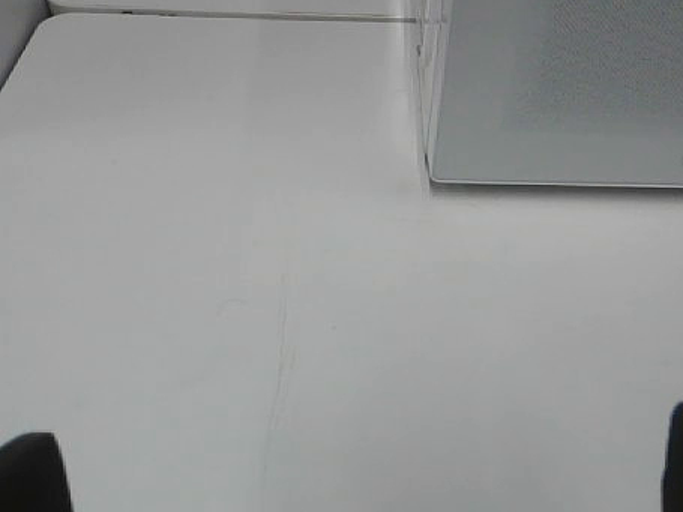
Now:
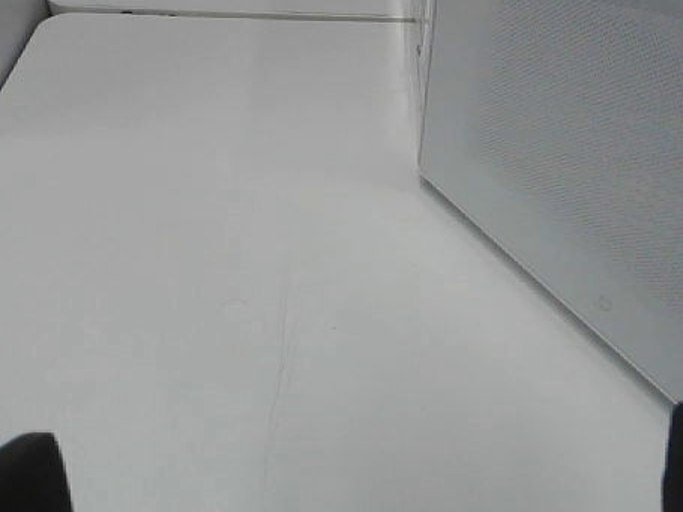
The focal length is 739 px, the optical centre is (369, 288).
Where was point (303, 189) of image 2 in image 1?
[304, 190]
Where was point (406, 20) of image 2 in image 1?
[405, 20]
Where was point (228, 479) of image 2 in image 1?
[229, 479]
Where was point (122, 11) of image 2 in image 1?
[122, 11]
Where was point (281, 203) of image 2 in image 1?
[281, 203]
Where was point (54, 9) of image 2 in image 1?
[55, 9]
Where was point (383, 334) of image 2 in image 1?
[383, 334]
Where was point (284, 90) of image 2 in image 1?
[284, 91]
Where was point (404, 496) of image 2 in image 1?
[405, 496]
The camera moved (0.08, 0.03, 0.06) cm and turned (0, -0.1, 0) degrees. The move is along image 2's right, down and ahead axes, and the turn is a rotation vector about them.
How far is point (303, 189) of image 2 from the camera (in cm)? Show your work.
Same point in image 1: (304, 190)
Lens distortion: small
Corrected for the turn = (304, 190) rotated by (0, 0.1, 0) degrees = (305, 190)
Parallax in x = 305 - 303 = 2 px, too small to triangulate
Estimated depth ≈ 54.4 cm
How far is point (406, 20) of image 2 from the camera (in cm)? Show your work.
Same point in image 1: (405, 20)
Lens distortion: small
Corrected for the turn = (405, 20) rotated by (0, 0.1, 0) degrees = (406, 20)
Parallax in x = 406 - 406 = 0 px, too small to triangulate
Estimated depth ≈ 70.8 cm
